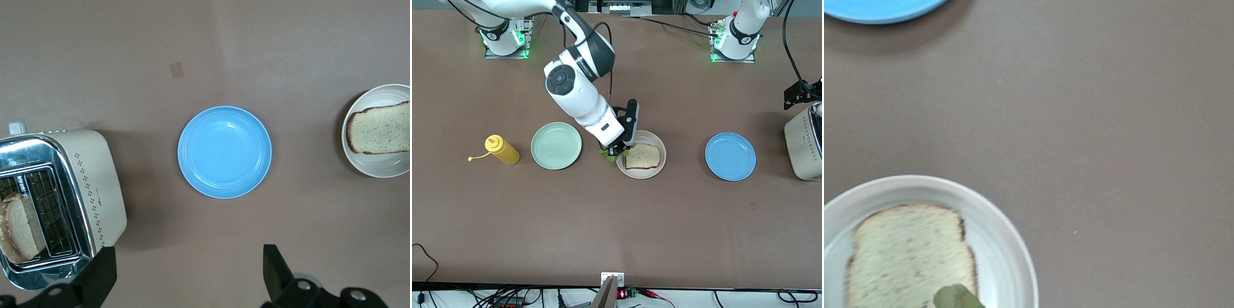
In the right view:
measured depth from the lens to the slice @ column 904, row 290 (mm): 338
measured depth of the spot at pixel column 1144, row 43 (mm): 468
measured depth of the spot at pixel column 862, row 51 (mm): 438
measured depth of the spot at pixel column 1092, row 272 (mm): 376
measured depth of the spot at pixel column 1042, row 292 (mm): 366
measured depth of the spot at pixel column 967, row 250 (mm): 355
